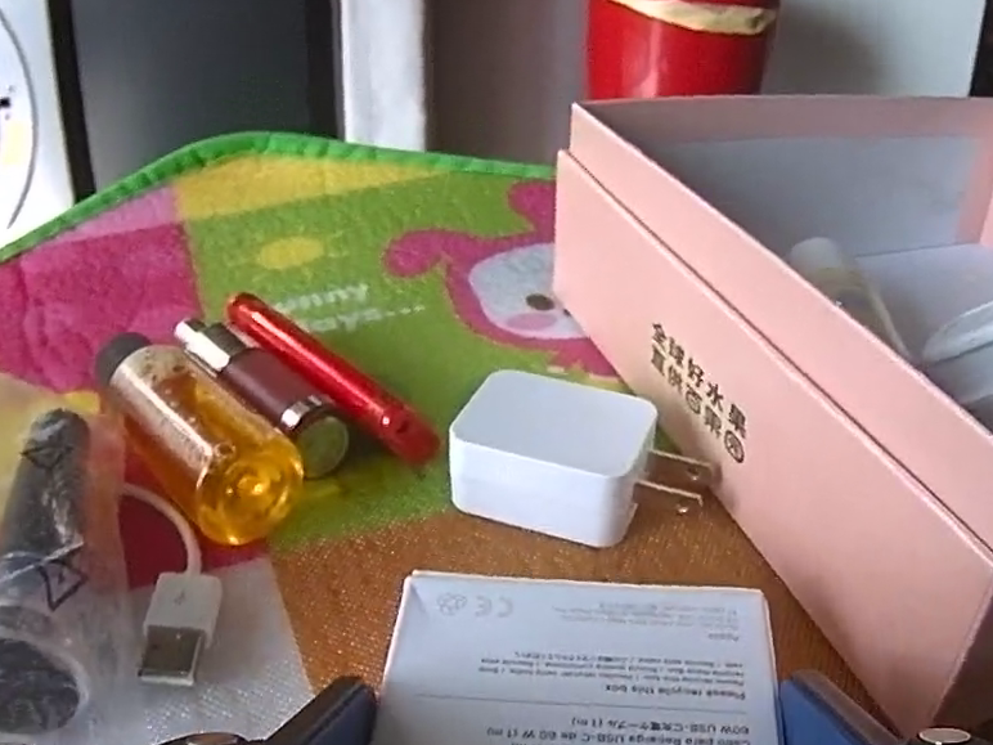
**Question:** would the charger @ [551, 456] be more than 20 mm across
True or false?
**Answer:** True

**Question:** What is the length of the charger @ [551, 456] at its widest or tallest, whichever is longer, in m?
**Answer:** 0.064 m

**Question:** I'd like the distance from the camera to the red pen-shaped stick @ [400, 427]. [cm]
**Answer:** 23.4 cm

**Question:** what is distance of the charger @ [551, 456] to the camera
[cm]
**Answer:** 21.6 cm

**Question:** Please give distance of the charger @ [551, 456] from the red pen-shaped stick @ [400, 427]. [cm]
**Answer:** 4.2 cm

